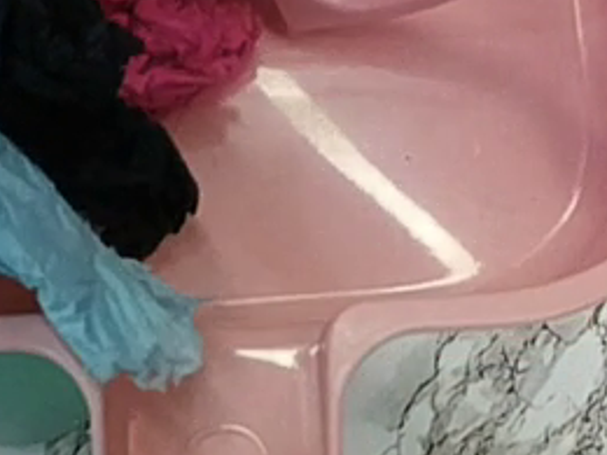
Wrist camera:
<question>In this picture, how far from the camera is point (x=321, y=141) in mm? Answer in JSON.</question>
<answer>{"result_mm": 120}</answer>
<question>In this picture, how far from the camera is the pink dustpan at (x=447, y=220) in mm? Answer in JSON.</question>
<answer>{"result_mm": 116}</answer>
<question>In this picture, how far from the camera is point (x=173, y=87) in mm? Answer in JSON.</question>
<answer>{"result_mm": 110}</answer>
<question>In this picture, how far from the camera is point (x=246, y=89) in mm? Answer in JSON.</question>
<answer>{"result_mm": 122}</answer>
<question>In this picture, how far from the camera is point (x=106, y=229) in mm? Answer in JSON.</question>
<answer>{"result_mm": 100}</answer>
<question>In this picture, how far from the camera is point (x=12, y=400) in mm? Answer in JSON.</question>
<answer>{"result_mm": 304}</answer>
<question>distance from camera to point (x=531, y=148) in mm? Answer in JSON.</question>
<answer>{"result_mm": 118}</answer>
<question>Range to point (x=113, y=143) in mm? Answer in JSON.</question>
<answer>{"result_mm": 93}</answer>
